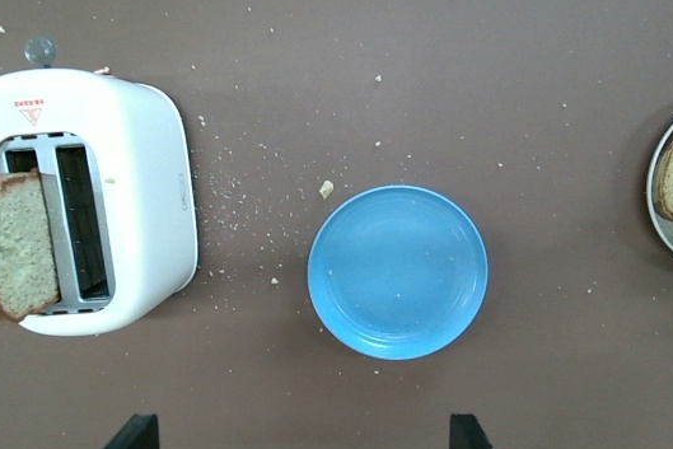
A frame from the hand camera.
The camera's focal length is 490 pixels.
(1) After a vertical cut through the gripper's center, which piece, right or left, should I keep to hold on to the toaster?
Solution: Left.
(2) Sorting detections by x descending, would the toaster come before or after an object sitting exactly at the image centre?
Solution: After.
